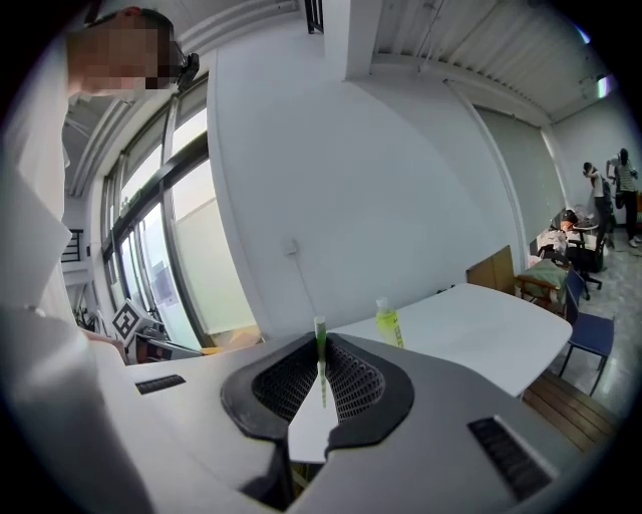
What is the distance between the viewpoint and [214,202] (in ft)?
3.940

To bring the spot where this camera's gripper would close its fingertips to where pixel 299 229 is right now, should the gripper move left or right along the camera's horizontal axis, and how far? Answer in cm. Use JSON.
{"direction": "left", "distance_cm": 12.4}

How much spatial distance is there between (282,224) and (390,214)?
0.620 meters

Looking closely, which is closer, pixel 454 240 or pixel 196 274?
pixel 454 240

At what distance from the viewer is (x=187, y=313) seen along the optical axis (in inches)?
46.84

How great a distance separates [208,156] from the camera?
118.1 centimetres

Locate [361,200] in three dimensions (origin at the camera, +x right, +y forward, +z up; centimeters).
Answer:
(21.8, 80.6, 32.4)

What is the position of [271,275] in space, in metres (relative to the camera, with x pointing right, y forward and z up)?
(-0.300, 0.853, -0.102)

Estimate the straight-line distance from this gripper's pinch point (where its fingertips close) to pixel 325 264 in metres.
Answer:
0.729

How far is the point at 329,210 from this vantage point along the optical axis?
81.8cm

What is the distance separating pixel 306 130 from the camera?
0.796 metres

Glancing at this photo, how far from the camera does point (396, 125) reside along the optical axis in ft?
2.509

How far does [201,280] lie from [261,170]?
3.927 ft

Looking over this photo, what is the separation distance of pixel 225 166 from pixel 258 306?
3.158ft

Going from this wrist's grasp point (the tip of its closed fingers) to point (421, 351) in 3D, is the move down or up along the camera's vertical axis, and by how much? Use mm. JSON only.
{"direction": "down", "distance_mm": 244}

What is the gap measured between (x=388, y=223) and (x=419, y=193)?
29.2 cm

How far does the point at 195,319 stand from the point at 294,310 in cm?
121.2

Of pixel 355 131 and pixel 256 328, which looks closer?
pixel 355 131

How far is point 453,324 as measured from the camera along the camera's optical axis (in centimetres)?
41.3

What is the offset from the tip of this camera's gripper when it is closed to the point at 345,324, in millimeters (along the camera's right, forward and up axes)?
(141, 739, -341)

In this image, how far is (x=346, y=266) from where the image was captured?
83.0 cm

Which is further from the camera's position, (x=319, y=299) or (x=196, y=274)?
(x=196, y=274)

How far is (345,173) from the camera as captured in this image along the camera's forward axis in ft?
2.629

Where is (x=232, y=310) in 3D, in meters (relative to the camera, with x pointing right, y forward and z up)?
(-0.838, 1.241, -0.488)

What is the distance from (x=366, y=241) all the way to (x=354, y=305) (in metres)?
0.371
